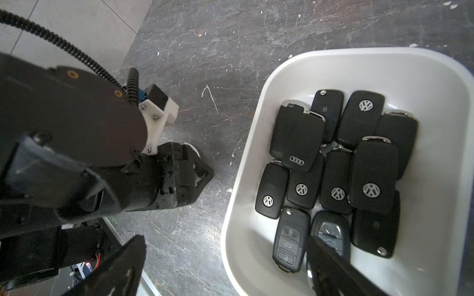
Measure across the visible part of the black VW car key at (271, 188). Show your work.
Real size ~ 3.2 cm
Edge pixels: (259, 185), (285, 192)
Size in pixels = sqrt((285 - 259)**2 + (192 - 185)**2) = 27 px
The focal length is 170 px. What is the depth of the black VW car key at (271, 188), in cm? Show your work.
Depth = focal length * real size / size in pixels = 170 * 3.2 / 27 = 20.1 cm
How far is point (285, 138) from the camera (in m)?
0.218
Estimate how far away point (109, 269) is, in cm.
6.9
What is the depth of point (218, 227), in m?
0.251
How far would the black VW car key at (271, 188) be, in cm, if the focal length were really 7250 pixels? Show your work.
Depth = focal length * real size / size in pixels = 7250 * 3.2 / 27 = 859.3 cm
